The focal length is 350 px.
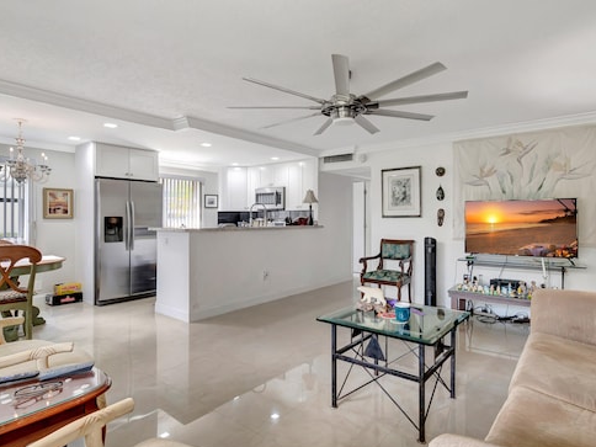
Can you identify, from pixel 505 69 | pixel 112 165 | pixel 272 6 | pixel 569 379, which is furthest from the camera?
pixel 112 165

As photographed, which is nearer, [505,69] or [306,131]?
[505,69]

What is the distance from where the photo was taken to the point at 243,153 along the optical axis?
591 centimetres

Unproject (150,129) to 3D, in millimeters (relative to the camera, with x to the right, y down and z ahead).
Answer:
(-1789, -1149, 4430)

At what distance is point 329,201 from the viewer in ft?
21.2

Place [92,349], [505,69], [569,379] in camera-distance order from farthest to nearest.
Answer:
[92,349] > [505,69] > [569,379]

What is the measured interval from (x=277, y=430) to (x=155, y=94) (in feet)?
10.3

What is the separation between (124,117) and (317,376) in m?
3.40

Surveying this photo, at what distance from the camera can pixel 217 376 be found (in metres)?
2.77

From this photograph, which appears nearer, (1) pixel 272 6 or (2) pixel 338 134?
(1) pixel 272 6

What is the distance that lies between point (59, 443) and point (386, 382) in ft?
6.78

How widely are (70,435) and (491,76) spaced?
3.46 m

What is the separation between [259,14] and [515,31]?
1640mm

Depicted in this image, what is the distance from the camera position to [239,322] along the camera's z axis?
418cm

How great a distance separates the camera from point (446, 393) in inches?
93.2

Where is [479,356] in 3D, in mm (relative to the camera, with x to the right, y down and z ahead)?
(1616, 1179, 3003)

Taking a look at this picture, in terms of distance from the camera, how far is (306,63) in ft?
8.96

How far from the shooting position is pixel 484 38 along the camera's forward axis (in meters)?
2.28

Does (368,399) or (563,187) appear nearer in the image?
(368,399)

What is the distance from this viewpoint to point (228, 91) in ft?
11.1

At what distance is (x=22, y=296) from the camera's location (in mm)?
3393

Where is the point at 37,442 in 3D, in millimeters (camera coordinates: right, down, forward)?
(-742, 628, 1059)

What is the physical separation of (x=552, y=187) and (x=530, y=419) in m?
3.58
